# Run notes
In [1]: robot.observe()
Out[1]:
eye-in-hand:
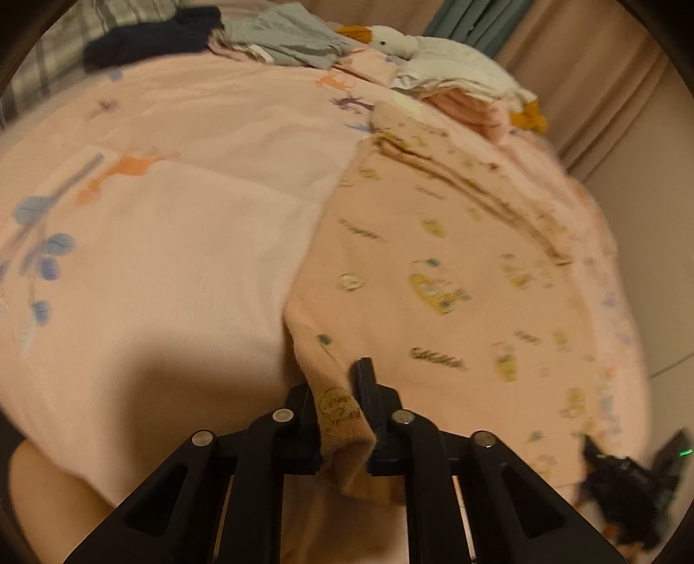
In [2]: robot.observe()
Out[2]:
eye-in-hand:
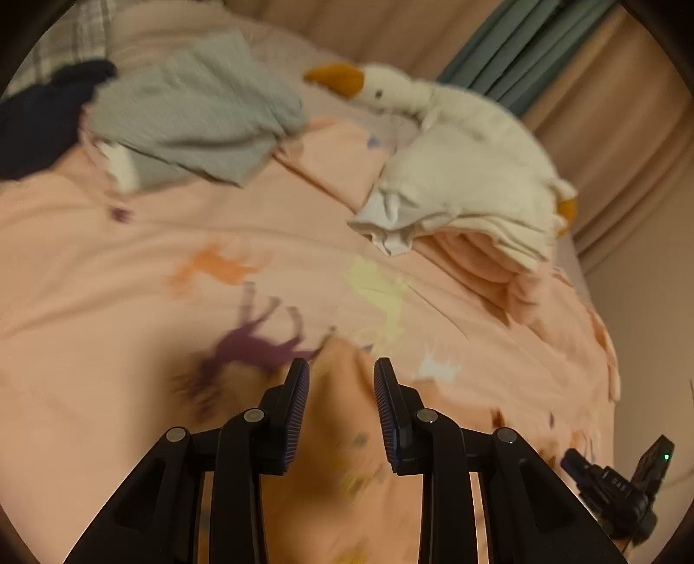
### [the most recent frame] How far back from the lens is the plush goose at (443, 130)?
Approx. 34.7 centimetres.

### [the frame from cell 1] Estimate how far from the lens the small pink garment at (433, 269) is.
Approx. 16.4 centimetres.

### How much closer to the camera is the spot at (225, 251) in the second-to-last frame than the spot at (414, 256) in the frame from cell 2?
18.8 centimetres.

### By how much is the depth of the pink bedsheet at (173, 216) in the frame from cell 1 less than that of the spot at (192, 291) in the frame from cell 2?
5.8 centimetres.

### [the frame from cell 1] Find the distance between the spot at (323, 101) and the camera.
Approx. 28.2 centimetres.

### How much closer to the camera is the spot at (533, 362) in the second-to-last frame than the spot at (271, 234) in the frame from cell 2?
6.4 centimetres.

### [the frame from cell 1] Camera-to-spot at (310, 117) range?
Approx. 23.7 centimetres.

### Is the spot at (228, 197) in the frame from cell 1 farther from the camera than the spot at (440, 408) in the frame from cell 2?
No.

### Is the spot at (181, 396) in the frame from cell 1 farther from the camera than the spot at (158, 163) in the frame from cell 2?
No.

